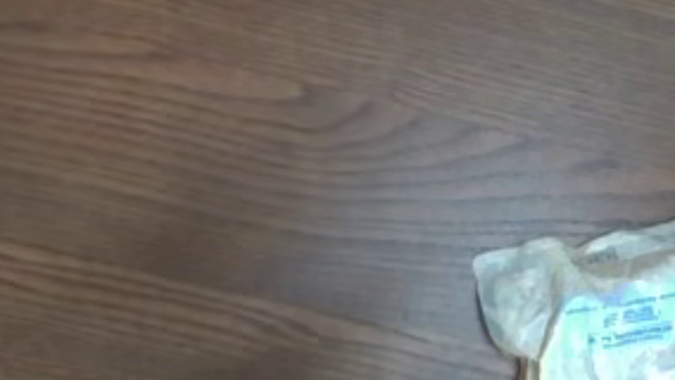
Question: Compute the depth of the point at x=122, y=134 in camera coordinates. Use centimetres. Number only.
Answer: 43.9

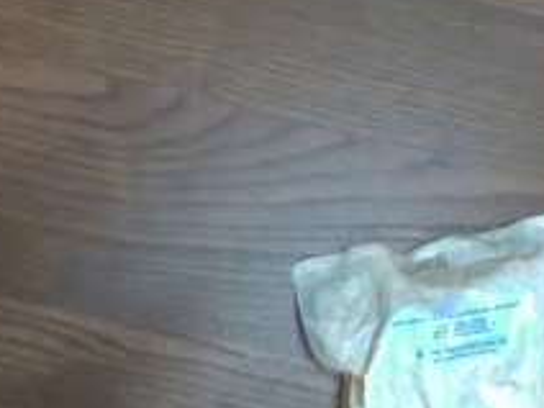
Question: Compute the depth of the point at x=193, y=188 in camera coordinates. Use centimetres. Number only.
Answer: 43.5

